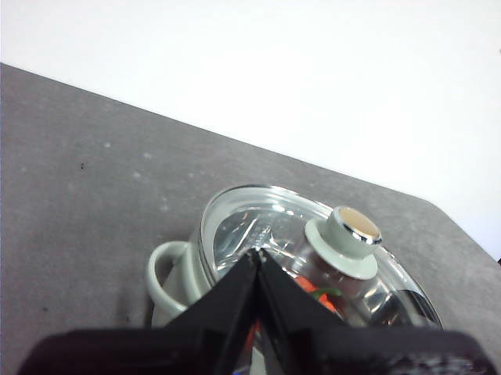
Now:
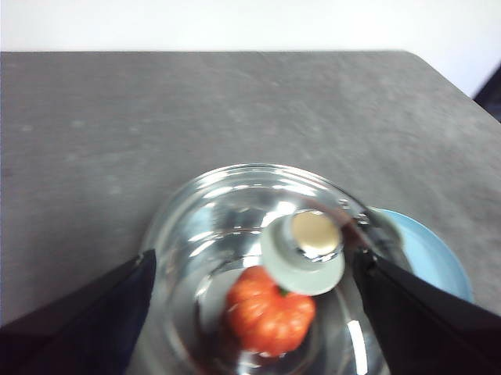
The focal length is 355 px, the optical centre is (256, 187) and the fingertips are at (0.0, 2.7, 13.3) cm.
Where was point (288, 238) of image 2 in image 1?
[338, 218]
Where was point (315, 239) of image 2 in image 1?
[359, 226]
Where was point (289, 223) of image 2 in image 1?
[337, 210]
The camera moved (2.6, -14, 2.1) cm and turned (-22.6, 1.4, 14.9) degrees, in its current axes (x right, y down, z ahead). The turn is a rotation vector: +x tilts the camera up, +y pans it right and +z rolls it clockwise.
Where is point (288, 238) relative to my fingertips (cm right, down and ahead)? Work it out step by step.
In image 1: (338, 218)
Lens distortion: small
With the camera's turn undone = (338, 218) rotated by (22.6, -1.4, -14.9) degrees = (320, 53)
Disparity in y = 53 - 238 = -185 px
Pixels from centre = 53 - 187 = -134 px
Depth = (focal length * move down - pixels from centre * move ahead) / disparity = (355 * (-14) - (-134) * 2.1) / (-185) = (-4970 - (-281.4)) / (-185) = -4688.6 / (-185) = 25.3 cm
Right of the camera = (x - centre x) * depth / focal length = (288 - 256) * 25.3 / 355 = 2.3 cm
Down from the camera = (y - centre y) * depth / focal length = (238 - 187) * 25.3 / 355 = 3.6 cm
Offset = (right, down, depth) - fingertips = (2.3, 3.6, 25.3) - (0.0, 2.7, 13.3) = (2.3, 0.9, 12.0) cm
Would closing now pinch that exact spot? no
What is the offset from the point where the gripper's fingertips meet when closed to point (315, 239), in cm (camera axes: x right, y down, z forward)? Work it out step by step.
In image 1: (359, 226)
Lens distortion: small
With the camera's turn undone = (359, 226) rotated by (22.6, -1.4, -14.9) degrees = (343, 56)
Disparity in y = 56 - 239 = -183 px
Pixels from centre = 56 - 187 = -131 px
Depth = (focal length * move down - pixels from centre * move ahead) / disparity = (355 * (-14) - (-131) * 2.1) / (-183) = (-4970 - (-275.1)) / (-183) = -4694.9 / (-183) = 25.7 cm
Right of the camera = (x - centre x) * depth / focal length = (315 - 256) * 25.7 / 355 = 4.3 cm
Down from the camera = (y - centre y) * depth / focal length = (239 - 187) * 25.7 / 355 = 3.8 cm
Offset = (right, down, depth) - fingertips = (4.3, 3.8, 25.7) - (0.0, 2.7, 13.3) = (4.3, 1.1, 12.4) cm
Would closing now pinch that exact spot? no
